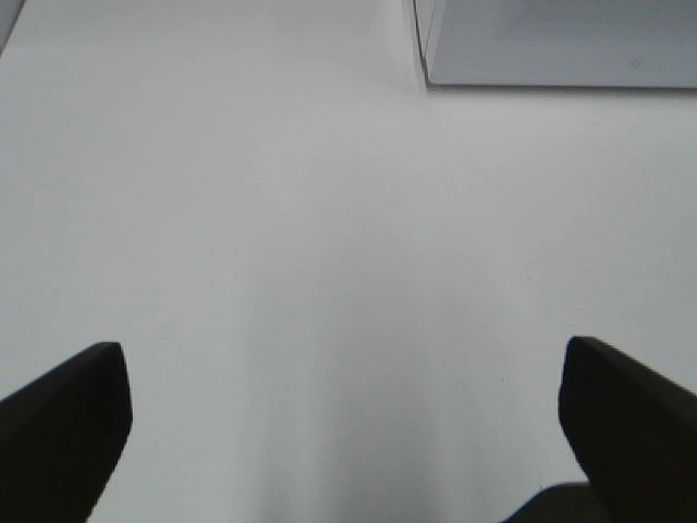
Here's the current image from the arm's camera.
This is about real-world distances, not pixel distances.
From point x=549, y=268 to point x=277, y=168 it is twenty-two centimetres.
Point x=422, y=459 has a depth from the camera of thirty-two centimetres.
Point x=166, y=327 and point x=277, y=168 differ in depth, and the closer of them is point x=166, y=327.
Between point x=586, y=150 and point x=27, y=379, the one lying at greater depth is point x=586, y=150.
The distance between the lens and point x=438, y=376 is thirty-five centimetres.
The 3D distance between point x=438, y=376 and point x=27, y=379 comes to twenty-six centimetres.
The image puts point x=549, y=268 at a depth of thirty-nine centimetres.
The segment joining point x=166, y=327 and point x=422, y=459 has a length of eighteen centimetres.
